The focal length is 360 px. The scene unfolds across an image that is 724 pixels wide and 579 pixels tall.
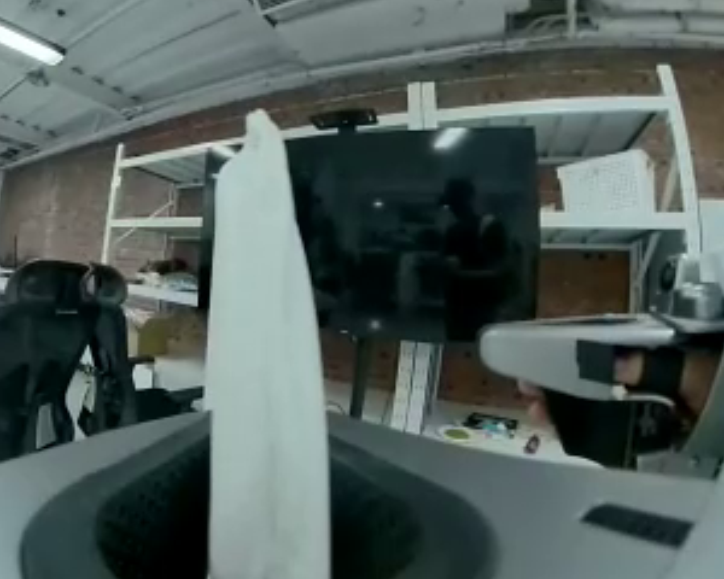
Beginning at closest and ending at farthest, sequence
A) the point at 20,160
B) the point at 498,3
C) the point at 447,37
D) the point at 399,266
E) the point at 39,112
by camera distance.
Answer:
the point at 399,266, the point at 498,3, the point at 447,37, the point at 39,112, the point at 20,160

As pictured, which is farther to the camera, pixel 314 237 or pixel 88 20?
pixel 88 20

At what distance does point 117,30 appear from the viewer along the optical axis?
5.853ft

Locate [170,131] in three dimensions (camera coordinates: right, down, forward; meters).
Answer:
(-1.602, -1.372, 2.642)

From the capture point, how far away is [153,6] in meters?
1.63

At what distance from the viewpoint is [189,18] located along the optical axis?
71.91 inches

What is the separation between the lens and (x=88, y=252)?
114.77 inches

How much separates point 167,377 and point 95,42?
2543 mm

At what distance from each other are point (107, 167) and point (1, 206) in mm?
2819

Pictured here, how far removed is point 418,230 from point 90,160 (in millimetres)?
3682

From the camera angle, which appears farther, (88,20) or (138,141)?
(138,141)

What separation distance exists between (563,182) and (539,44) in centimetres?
100.3

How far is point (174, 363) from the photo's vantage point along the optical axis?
1.91 m

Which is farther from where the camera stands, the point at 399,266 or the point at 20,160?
the point at 20,160

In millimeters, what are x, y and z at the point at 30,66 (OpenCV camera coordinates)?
(-2291, -1612, 1588)

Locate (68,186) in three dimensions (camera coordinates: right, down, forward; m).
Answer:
(-3.209, -1.111, 3.067)

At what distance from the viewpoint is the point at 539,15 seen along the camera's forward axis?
175.7 centimetres

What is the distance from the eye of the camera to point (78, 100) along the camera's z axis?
2.51m

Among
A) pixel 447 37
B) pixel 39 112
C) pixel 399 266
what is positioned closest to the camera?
pixel 399 266

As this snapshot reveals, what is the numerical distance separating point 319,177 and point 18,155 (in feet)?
16.54

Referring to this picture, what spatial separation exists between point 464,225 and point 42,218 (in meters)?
4.63

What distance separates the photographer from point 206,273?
4.526 ft

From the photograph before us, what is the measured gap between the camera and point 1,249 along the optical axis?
349.1 centimetres
